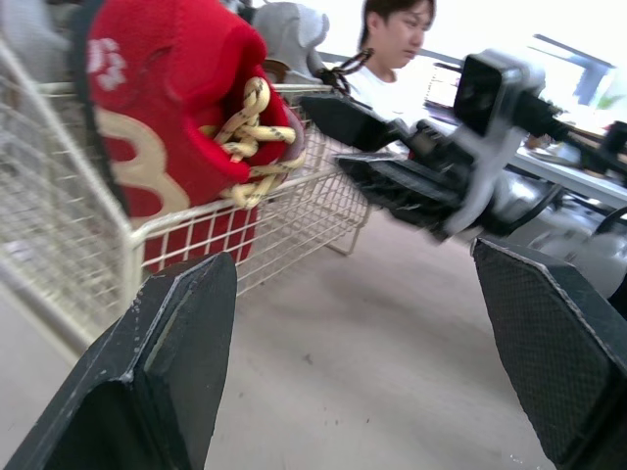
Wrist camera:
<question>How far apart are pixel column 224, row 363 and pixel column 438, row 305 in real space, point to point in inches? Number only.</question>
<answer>10.6</answer>
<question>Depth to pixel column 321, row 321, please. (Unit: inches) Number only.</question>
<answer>10.8</answer>
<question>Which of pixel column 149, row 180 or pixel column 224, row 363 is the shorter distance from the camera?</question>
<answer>pixel column 224, row 363</answer>
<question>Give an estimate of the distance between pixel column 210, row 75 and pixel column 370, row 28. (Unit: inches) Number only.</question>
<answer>37.3</answer>
